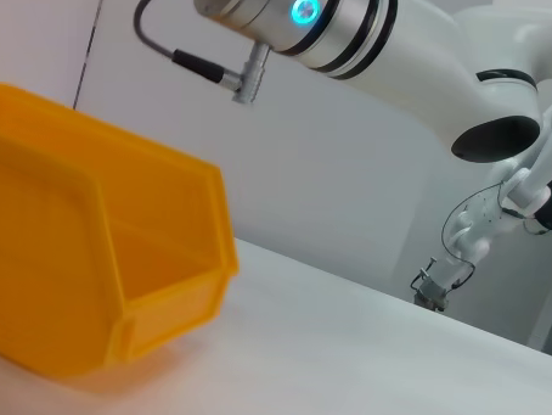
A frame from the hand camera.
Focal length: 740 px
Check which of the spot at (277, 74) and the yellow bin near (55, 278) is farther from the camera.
In terms of distance to the camera, between the spot at (277, 74) and the yellow bin near (55, 278) the larger belongs to the spot at (277, 74).

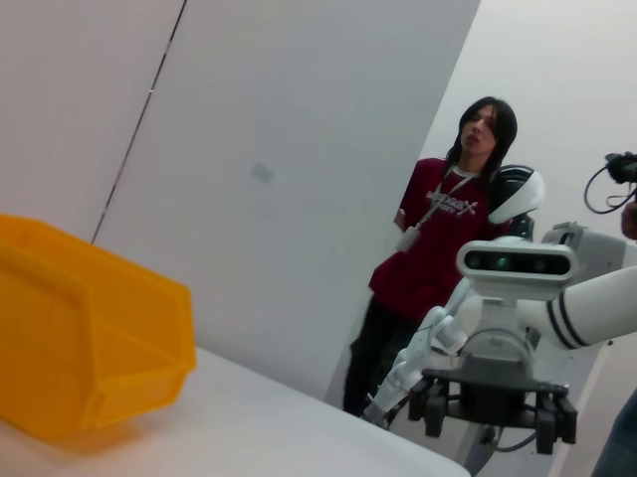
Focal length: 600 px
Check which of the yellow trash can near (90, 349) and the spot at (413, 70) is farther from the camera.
In terms of distance to the camera, between the yellow trash can near (90, 349) and the spot at (413, 70) the larger belongs to the spot at (413, 70).

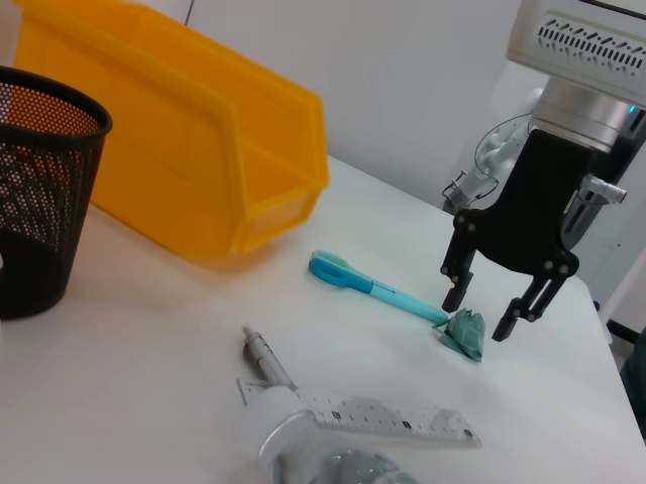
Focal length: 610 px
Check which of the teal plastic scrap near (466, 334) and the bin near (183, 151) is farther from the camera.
In terms of distance to the camera, between the teal plastic scrap near (466, 334) and the bin near (183, 151) the larger belongs to the teal plastic scrap.

